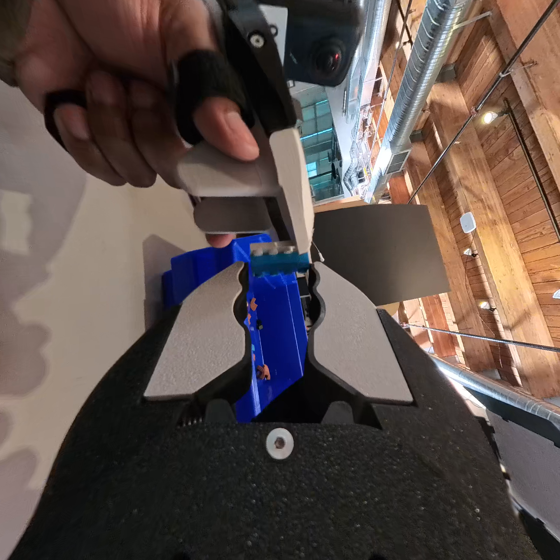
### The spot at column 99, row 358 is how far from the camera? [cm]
19 centimeters

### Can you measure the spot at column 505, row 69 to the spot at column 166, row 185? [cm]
311 centimeters

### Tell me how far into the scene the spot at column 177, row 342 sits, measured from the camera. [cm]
8 centimeters

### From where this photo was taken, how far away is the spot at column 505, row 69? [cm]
198 centimeters

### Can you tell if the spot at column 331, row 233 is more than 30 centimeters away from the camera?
yes

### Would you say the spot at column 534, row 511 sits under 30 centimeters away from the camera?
no

